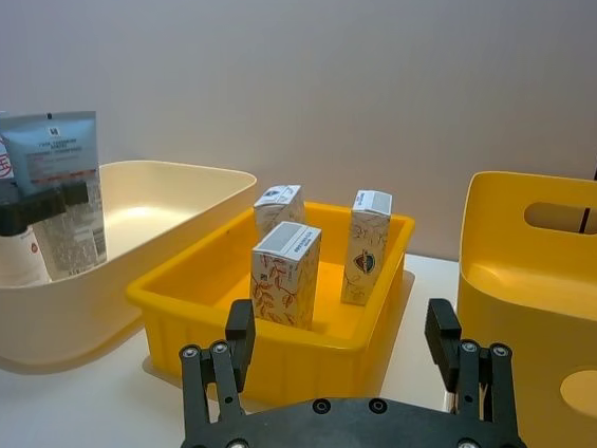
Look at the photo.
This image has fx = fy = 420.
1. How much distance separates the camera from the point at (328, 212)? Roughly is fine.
Approx. 47 centimeters.
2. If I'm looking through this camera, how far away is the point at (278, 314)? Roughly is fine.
Approx. 30 centimeters.
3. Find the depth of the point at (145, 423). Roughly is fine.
Approx. 28 centimeters.
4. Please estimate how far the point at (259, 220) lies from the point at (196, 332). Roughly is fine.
Approx. 13 centimeters.
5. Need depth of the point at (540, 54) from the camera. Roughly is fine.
Approx. 40 centimeters.
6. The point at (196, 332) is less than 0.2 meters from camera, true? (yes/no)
No.
